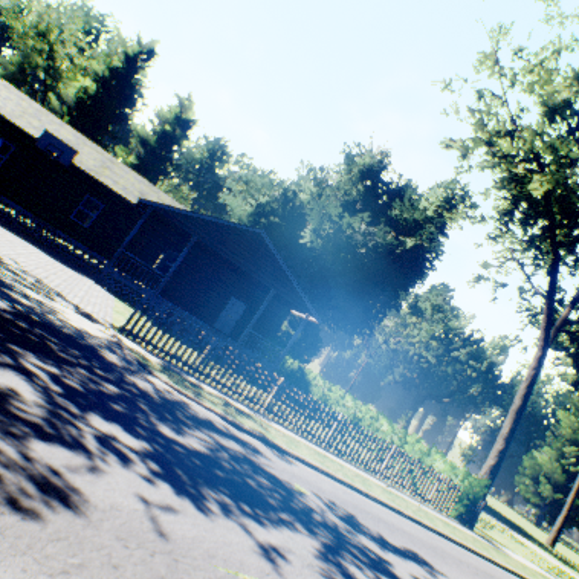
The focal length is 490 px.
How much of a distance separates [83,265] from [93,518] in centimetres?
2860

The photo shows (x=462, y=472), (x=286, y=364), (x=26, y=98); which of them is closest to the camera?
(x=462, y=472)

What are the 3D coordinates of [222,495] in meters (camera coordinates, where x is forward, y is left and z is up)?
(6.60, 0.84, -2.71)

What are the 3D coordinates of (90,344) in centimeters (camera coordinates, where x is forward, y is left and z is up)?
(1062, 404, -113)

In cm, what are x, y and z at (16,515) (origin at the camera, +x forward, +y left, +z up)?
(382, 197, -165)

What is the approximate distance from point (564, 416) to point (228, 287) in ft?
197

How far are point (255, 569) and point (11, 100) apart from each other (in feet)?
101

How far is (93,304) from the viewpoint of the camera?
55.5 ft

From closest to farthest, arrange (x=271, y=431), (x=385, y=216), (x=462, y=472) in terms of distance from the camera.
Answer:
(x=271, y=431)
(x=462, y=472)
(x=385, y=216)

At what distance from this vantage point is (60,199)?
27.9m

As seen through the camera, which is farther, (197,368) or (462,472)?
(462,472)

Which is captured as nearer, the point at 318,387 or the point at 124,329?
the point at 124,329

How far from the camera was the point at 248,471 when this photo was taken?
8454 mm

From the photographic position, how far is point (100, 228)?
28.6 metres

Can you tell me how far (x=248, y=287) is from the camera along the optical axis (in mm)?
31548

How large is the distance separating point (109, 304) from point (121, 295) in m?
7.12

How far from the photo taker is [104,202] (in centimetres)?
2856

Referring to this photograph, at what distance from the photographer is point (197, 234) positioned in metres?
25.3

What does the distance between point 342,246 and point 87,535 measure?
3446 centimetres

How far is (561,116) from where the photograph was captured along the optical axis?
2023 cm

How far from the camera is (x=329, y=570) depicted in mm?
6232

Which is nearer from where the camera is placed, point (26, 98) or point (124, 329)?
point (124, 329)

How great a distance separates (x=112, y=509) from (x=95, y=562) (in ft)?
2.92
